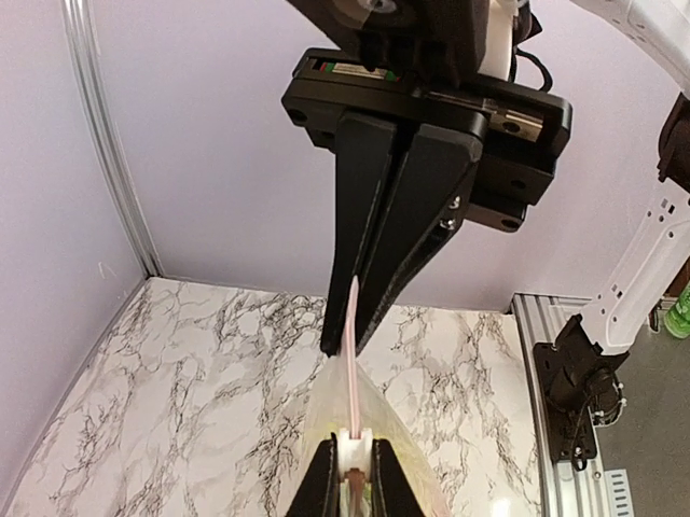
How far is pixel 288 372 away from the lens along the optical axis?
50.3cm

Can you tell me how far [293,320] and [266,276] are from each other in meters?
0.130

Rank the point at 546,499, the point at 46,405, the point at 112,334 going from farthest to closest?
the point at 112,334
the point at 46,405
the point at 546,499

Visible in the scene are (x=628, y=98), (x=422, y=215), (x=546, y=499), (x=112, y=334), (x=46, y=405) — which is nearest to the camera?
(x=422, y=215)

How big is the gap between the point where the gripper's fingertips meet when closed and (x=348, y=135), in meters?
0.095

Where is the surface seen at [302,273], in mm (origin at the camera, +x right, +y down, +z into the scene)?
(-89, 13, 654)

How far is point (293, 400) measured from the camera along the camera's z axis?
46.8 centimetres

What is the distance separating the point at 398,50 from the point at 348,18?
0.064ft

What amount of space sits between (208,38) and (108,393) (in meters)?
0.548

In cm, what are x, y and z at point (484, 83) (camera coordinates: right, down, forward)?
(4.3, -5.9, 10.2)

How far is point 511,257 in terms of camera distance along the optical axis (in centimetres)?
57.1

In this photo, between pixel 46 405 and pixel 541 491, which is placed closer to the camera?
pixel 541 491

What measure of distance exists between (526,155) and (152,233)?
705mm

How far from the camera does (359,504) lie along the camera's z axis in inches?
3.11

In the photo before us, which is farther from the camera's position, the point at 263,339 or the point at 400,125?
the point at 263,339

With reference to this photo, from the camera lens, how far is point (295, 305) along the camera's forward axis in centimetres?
61.0

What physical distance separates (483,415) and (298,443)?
0.806 ft

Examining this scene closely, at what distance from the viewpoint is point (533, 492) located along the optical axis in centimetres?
34.5

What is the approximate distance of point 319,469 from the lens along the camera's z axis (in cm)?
7.5

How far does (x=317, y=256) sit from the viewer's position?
0.627 metres

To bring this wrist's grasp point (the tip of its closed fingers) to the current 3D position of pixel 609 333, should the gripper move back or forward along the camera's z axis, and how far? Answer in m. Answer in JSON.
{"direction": "forward", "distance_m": 0.222}

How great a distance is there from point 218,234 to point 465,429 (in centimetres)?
51.4

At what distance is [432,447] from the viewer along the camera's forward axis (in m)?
0.408

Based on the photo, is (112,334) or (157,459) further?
(112,334)

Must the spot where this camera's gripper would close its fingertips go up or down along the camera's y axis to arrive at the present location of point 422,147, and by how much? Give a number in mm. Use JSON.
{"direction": "up", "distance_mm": 88}

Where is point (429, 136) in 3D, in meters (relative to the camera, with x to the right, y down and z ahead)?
(0.023, -0.038, 0.100)

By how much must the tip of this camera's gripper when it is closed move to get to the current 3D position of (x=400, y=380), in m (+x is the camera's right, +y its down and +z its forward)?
(0.067, 0.108, 0.397)
